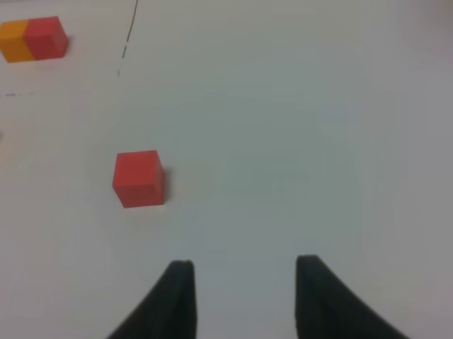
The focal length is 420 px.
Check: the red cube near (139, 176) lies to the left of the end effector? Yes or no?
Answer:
Yes
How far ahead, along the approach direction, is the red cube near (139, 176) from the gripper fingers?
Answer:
250 mm
